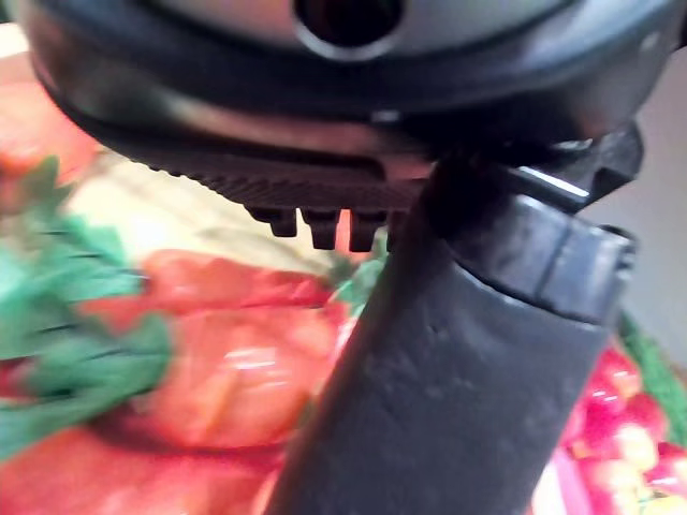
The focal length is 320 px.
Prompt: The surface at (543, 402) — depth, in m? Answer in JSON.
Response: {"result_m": 0.044}

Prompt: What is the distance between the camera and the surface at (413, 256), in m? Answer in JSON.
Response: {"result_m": 0.048}

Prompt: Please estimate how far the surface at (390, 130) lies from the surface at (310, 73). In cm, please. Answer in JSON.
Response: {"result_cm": 1.3}

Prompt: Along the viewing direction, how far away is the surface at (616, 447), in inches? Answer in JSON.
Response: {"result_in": 12.6}

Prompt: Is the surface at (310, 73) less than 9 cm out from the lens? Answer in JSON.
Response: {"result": true}

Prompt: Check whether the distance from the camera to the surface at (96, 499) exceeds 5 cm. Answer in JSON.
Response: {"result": true}

